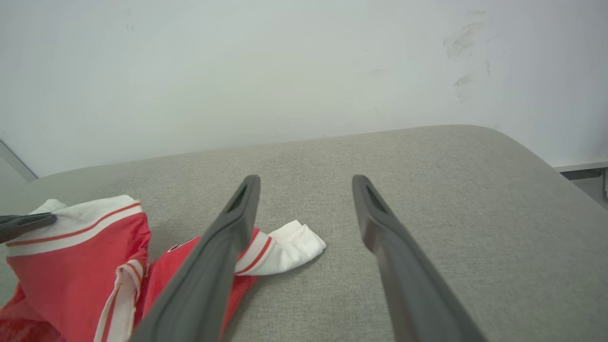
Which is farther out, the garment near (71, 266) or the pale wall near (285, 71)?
pale wall

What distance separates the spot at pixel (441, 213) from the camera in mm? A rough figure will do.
265

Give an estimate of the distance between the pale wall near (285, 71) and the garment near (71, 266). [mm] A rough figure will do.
511

